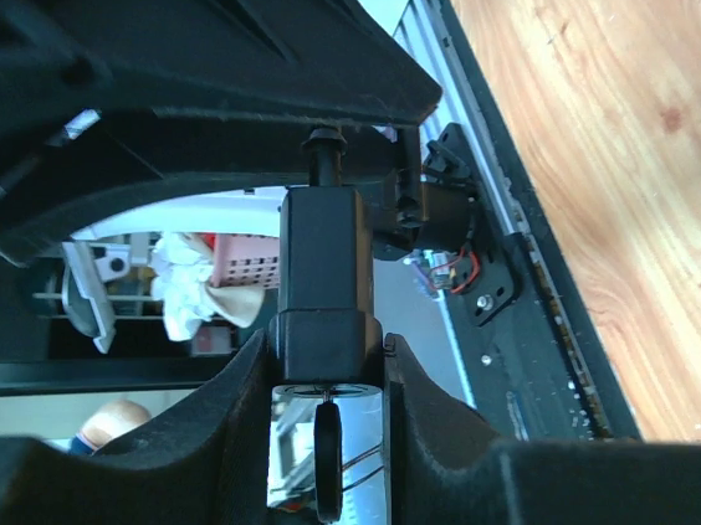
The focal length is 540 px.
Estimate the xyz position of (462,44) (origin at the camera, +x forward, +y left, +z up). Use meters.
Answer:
(0.561, -0.118, 0.229)

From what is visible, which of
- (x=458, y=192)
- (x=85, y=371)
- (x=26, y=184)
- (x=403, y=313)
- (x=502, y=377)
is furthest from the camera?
(x=85, y=371)

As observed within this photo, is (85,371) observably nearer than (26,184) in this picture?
No

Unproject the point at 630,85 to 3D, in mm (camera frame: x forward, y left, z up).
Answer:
(347, -183, 116)

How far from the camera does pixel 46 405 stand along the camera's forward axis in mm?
4104

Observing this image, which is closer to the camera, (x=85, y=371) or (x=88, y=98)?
(x=88, y=98)

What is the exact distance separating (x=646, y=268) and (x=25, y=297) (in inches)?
212.41

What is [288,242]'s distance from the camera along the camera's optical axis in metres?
0.124

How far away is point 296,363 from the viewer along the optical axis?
11.5 centimetres

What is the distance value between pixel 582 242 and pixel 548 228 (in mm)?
43

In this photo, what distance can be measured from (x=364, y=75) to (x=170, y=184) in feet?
0.217

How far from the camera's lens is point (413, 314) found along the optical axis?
1.980 feet

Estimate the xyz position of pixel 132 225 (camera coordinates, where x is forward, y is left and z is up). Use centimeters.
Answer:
(38.3, 15.6, 2.7)

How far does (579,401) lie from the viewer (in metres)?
0.375

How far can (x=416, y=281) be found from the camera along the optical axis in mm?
596

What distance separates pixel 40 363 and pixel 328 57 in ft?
15.705

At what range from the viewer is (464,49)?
554 mm

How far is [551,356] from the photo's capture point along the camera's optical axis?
40.2 centimetres

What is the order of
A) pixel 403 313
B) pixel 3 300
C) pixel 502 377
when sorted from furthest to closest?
1. pixel 3 300
2. pixel 403 313
3. pixel 502 377

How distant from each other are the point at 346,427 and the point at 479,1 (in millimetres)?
568

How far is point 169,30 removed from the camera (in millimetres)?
116

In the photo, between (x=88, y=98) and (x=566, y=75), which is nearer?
(x=88, y=98)

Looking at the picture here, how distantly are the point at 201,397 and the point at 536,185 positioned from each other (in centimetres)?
38.5
